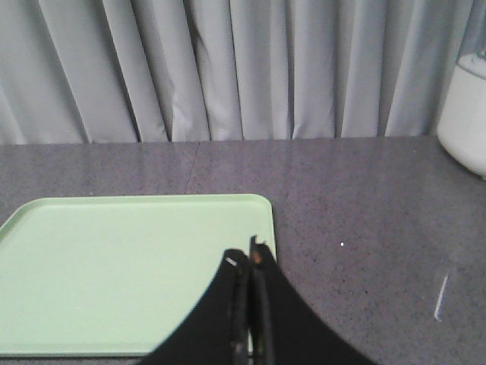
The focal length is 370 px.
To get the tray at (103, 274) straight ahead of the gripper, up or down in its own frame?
Down.
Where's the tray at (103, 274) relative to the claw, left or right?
Left!
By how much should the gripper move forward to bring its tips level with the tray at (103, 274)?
278 millimeters forward.
